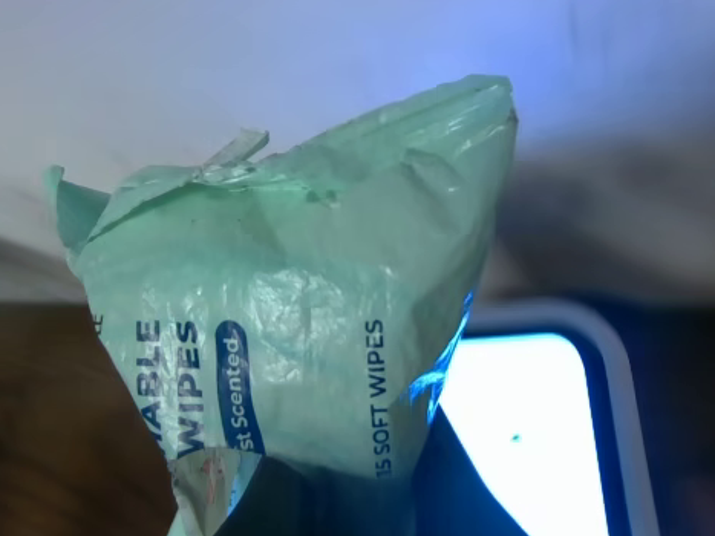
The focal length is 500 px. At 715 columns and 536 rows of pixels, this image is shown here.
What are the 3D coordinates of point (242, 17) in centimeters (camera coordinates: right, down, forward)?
(-3.4, -7.4, 14.5)

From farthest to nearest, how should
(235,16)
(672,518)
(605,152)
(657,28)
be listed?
(672,518), (605,152), (235,16), (657,28)

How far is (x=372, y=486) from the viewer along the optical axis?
0.221 feet

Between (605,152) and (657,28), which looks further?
(605,152)

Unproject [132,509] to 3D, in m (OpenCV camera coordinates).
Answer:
(-0.142, 0.152, 0.309)

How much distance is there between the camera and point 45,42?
167 mm

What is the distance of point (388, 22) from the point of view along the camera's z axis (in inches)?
5.44

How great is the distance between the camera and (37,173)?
25.5 centimetres

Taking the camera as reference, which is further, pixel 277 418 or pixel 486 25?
pixel 486 25

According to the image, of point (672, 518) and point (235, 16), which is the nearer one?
point (235, 16)

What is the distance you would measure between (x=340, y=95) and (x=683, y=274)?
0.170 meters

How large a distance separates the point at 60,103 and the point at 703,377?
30.2 cm

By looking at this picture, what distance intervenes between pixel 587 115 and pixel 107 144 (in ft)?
0.625

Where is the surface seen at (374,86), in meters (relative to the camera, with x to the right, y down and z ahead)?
(0.005, -0.058, 0.159)

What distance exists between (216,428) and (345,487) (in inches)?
0.92

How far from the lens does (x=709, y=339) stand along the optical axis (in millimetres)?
235

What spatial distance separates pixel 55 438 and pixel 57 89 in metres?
0.291

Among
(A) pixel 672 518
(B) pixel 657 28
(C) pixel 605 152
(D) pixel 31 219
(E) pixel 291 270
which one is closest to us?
(E) pixel 291 270

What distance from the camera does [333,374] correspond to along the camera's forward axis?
2.83 inches

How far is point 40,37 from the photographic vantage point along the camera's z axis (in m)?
0.166

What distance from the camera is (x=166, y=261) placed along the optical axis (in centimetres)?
7.9

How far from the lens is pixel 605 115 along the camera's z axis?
0.501ft

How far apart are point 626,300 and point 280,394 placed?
9.09 inches
